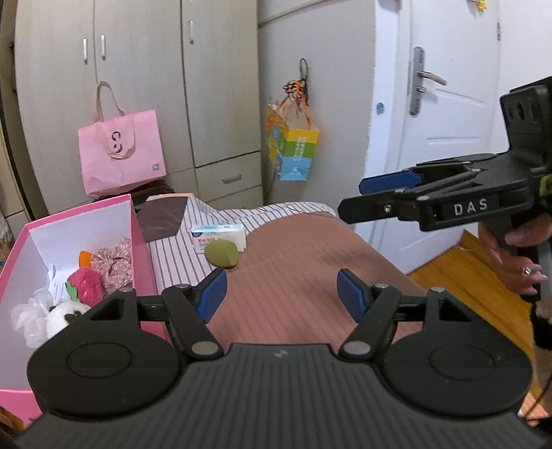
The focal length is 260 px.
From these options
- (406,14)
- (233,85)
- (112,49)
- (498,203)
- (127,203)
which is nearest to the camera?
(498,203)

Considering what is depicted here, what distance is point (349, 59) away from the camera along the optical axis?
2.019 feet

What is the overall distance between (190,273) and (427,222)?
1.084 feet

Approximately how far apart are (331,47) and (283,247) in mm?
650

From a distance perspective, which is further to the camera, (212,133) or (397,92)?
(212,133)

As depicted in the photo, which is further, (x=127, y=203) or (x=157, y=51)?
(x=157, y=51)

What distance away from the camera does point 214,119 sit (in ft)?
3.44

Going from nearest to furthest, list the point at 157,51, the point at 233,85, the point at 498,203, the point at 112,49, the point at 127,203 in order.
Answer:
the point at 498,203 → the point at 127,203 → the point at 112,49 → the point at 157,51 → the point at 233,85

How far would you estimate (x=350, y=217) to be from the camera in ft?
0.59

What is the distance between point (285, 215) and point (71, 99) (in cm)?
90.4

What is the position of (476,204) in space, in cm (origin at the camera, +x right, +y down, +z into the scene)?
(10.7, -0.9, 10.7)

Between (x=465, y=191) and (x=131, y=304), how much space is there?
16.2 cm

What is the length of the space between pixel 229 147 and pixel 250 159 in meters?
0.14

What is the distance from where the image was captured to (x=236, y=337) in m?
0.28

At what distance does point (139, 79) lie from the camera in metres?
0.77

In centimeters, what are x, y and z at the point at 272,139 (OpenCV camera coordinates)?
(-1.3, -32.0, 94.4)

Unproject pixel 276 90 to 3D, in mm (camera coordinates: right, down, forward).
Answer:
(0, -579, 1015)

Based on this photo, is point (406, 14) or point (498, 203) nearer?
point (498, 203)

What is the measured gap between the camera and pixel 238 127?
44.64 inches

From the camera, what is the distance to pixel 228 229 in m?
0.39

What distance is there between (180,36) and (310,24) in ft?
1.66

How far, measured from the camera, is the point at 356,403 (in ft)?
0.14

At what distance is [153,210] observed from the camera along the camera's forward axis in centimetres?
55.6
